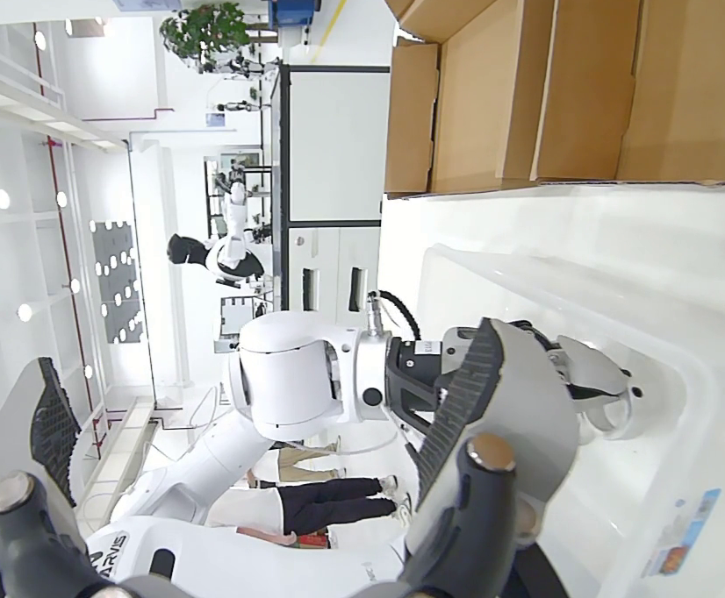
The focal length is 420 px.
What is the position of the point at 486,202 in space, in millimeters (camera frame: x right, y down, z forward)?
(139, -111, 542)

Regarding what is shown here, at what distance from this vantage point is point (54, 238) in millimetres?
5442

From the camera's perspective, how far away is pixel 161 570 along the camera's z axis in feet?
1.25

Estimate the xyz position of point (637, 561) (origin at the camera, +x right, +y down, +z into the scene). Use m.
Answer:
(0.134, 0.128, 0.214)

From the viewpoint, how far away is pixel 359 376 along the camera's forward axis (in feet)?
1.07

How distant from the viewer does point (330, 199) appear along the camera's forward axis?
106.9cm

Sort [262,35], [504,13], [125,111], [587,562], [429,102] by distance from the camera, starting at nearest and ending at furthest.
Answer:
1. [587,562]
2. [504,13]
3. [429,102]
4. [262,35]
5. [125,111]

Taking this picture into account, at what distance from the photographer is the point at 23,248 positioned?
15.670ft

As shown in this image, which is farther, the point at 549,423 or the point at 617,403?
the point at 617,403

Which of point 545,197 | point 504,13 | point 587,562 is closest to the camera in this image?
point 587,562

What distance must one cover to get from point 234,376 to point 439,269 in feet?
0.77

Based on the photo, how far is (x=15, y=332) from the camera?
452.8 centimetres

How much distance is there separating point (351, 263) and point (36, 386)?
1.05 m

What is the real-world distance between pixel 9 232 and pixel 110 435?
346.0 centimetres

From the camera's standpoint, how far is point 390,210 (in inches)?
33.53

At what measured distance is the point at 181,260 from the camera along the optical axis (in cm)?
212.8

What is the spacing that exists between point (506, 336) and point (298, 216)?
98.6cm

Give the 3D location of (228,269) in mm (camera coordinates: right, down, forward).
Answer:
(-712, -150, 2127)

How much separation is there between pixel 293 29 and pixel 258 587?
5.08 m

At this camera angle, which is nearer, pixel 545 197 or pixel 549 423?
pixel 549 423

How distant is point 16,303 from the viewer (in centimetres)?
456.6

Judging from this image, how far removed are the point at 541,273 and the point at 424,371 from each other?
14.1 cm
